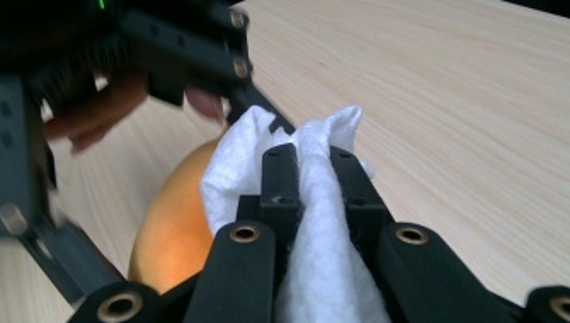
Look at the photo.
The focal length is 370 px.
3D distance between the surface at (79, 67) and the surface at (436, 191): 9in.
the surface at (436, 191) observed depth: 11in.
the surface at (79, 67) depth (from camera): 5in.
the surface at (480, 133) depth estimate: 12in.
